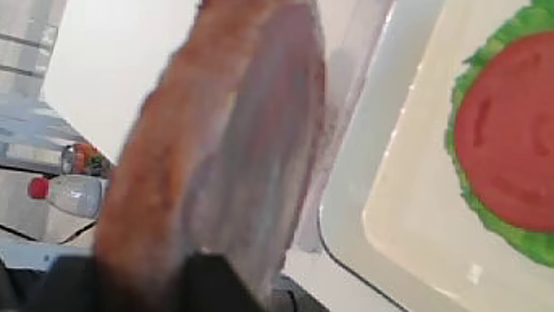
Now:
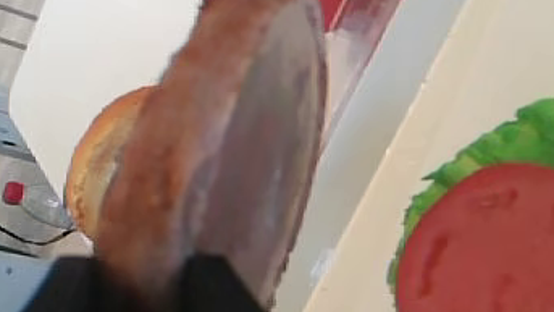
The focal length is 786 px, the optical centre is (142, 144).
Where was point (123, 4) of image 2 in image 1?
out of view
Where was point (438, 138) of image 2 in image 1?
[464, 38]
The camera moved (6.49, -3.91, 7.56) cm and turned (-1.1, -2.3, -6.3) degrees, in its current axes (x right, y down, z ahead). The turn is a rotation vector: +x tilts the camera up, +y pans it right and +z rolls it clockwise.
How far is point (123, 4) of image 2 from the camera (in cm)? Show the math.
Match in image 1: out of view, so can't triangulate
Estimated depth: about 59.8 cm
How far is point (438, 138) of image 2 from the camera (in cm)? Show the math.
Match in image 1: (464, 38)
Lens distortion: small
Without the rotation = (464, 38) rotated by (1.1, 2.3, 6.3) degrees = (513, 59)
Parallax in y = 59 - 138 = -79 px
Pixels from centre = 59 - 144 = -85 px
Depth = (focal length * move down - pixels from centre * move ahead) / parallax = (786 * (-3.91) - (-85) * 7.56) / (-79) = (-3073.26 - (-642.6)) / (-79) = -2430.66 / (-79) = 30.8 cm
